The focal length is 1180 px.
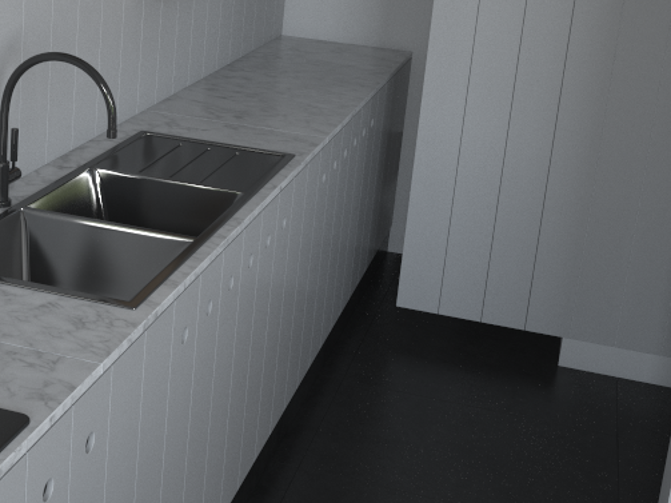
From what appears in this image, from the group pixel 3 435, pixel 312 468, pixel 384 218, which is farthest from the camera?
pixel 384 218

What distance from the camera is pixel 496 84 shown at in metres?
4.02

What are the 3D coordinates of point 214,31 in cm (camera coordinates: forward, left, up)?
(406, 42, 77)

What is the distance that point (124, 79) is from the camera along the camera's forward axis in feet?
10.9

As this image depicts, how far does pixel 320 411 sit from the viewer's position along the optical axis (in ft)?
12.3

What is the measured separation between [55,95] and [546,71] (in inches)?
70.6

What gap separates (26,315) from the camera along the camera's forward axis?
205cm

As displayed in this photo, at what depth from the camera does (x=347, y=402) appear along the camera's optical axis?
384cm

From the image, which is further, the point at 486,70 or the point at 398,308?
the point at 398,308

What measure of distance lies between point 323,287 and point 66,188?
120 cm

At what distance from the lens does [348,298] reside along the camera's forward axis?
4.33 m

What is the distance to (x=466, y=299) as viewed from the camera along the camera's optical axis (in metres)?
4.29

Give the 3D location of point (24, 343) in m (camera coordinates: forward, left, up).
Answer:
(1.95, 0.51, -0.15)

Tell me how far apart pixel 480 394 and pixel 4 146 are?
79.9 inches

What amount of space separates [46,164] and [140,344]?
3.18 feet

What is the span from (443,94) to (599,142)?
54 cm

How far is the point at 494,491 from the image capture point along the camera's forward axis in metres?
3.44

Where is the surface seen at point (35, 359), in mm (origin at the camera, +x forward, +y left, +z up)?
(1896, 483, -174)

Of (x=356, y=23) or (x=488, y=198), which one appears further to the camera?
(x=356, y=23)

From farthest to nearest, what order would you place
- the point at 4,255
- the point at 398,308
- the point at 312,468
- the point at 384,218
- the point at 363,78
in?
the point at 384,218
the point at 398,308
the point at 363,78
the point at 312,468
the point at 4,255

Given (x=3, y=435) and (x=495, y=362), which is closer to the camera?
(x=3, y=435)

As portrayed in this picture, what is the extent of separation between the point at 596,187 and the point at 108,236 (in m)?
2.07

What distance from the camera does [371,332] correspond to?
4375mm
